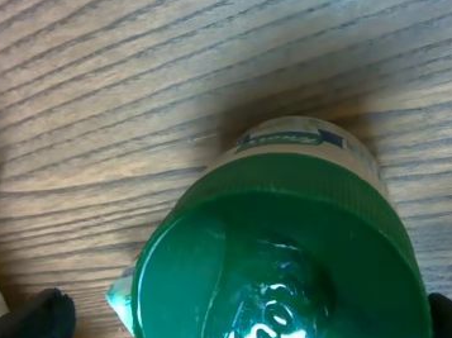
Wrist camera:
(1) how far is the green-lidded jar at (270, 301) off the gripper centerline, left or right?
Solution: right 0.4 cm
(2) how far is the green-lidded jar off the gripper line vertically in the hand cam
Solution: up 0.8 cm
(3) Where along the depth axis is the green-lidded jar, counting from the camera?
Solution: 8.7 cm
